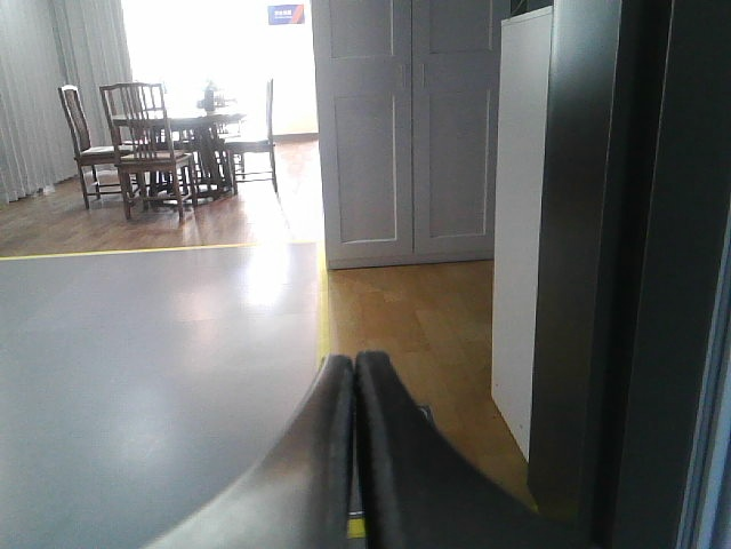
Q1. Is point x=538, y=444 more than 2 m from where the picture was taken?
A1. No

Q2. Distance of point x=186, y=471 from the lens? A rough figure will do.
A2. Approx. 153 cm

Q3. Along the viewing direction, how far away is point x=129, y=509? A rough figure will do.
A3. Approx. 140 cm

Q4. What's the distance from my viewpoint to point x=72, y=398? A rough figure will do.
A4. Approx. 190 cm

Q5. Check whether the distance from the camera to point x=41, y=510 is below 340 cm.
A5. Yes

